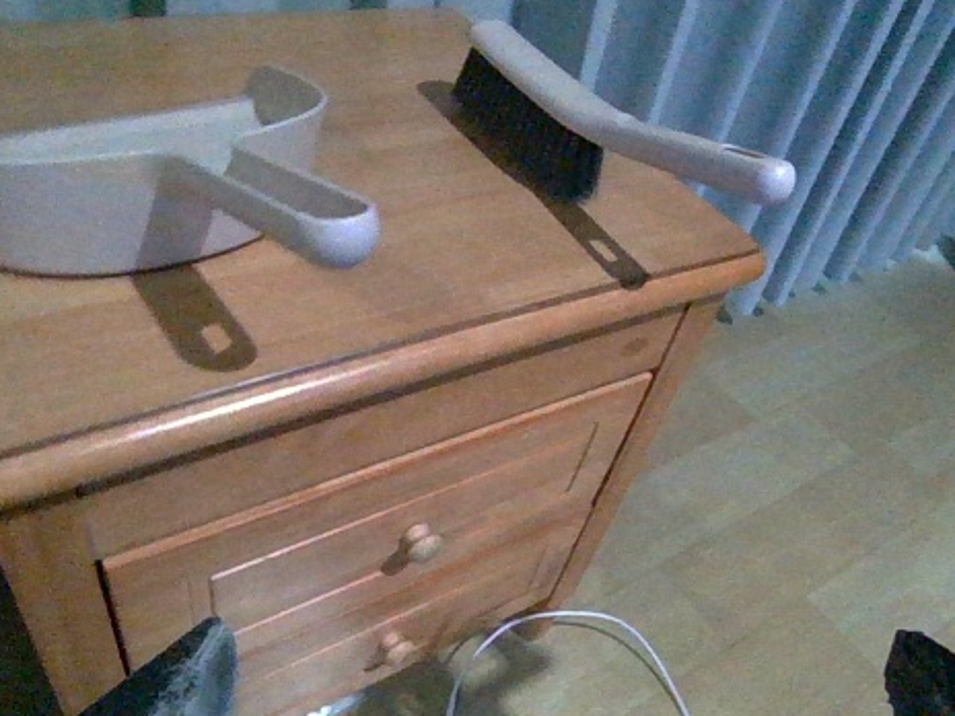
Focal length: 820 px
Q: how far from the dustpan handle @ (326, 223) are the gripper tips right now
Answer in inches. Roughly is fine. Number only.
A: 8
